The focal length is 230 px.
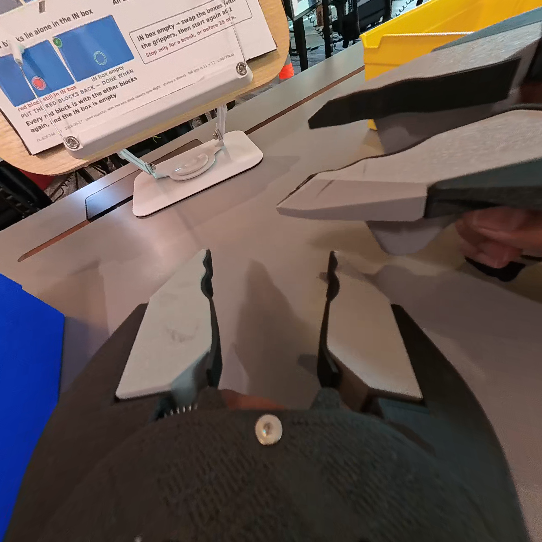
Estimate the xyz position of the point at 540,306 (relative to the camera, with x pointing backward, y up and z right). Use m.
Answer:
(-0.147, -0.023, 0.175)

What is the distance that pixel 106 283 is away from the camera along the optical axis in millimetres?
275

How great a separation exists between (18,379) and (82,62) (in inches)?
11.54

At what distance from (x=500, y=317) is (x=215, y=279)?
22.5 centimetres

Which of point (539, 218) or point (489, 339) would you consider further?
point (489, 339)

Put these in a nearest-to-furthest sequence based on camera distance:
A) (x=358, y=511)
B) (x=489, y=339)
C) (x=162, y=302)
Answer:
(x=358, y=511)
(x=162, y=302)
(x=489, y=339)

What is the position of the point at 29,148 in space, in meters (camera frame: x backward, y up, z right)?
(-0.231, 0.124, -0.245)

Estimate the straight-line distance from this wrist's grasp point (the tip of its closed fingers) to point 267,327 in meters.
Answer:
0.070

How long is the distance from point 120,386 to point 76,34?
1.099 feet

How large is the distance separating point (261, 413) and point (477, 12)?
1.742ft

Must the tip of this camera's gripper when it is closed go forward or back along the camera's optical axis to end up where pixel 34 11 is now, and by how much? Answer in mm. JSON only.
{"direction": "forward", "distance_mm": 55}

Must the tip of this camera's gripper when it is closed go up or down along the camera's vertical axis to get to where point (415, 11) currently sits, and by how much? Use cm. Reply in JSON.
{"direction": "up", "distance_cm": 29.7}

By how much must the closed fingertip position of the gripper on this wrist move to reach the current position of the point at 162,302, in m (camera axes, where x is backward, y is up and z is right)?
(0.062, -0.027, -0.043)

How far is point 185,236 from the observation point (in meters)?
0.293

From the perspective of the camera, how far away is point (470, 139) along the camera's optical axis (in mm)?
77

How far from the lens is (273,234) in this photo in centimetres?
25.2

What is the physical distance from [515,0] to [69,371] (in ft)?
2.143

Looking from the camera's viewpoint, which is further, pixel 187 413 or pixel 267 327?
pixel 267 327

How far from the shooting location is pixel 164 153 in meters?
0.489

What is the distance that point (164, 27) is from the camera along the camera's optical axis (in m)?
0.231

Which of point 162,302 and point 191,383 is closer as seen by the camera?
point 191,383

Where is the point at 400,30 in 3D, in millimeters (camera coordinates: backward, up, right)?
(-276, 293, 157)

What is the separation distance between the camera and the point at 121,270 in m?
0.285

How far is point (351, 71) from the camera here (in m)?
0.497

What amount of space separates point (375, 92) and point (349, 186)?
70 mm

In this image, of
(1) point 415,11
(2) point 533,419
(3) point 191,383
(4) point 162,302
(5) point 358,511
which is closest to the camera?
(5) point 358,511

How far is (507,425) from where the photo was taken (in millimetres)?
119
